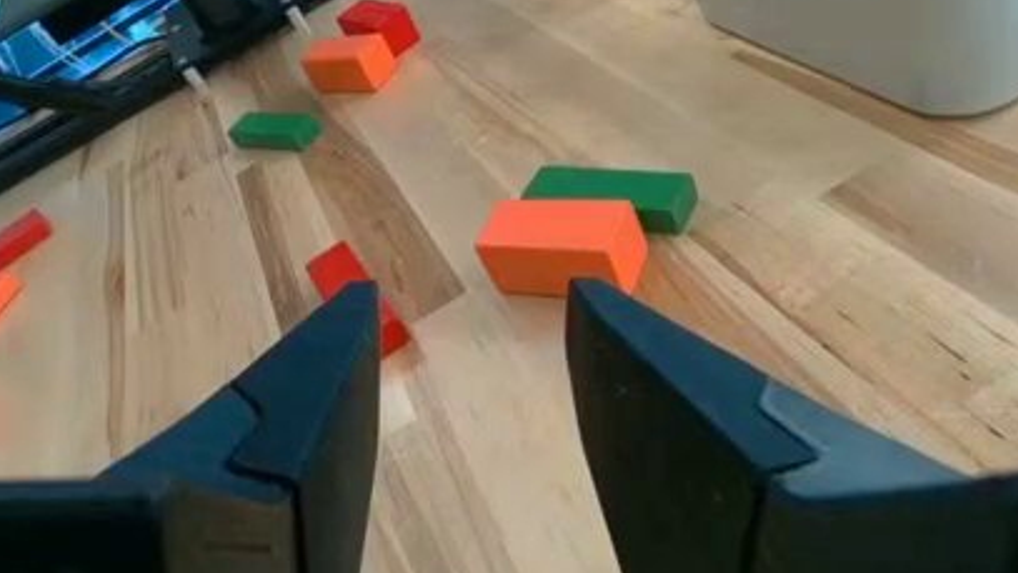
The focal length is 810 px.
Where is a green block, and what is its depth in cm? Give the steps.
Pixel: (659, 193)
Edges: (523, 194), (693, 204)
Size in pixels = sqrt((693 - 523)^2 + (204 - 194)^2) = 170 px
True size: about 7.7 cm
Distance from the camera = focal length * true size / size in pixels = 810 * 7.7 / 170 = 36.7 cm
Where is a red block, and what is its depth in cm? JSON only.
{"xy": [26, 233], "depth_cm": 61.6}
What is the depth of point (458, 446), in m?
0.303
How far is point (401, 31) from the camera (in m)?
0.590
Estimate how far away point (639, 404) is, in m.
0.080
